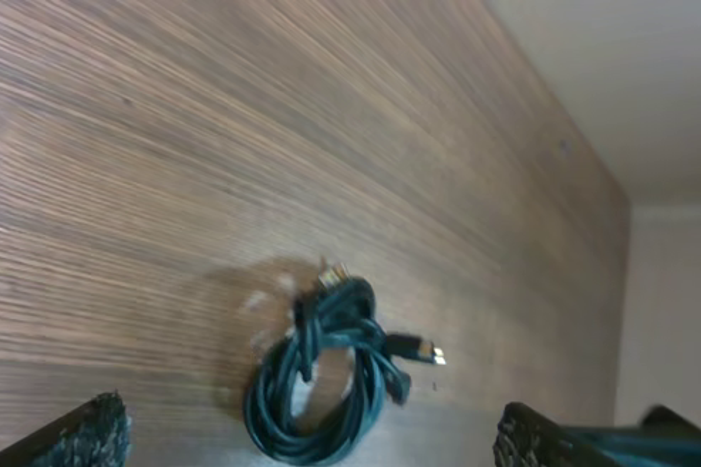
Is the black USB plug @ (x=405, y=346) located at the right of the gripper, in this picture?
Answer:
Yes.
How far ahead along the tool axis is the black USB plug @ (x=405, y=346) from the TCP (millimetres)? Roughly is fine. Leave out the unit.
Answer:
196
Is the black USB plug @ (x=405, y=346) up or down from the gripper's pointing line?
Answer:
down
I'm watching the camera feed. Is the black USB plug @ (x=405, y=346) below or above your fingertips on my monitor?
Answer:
Above.
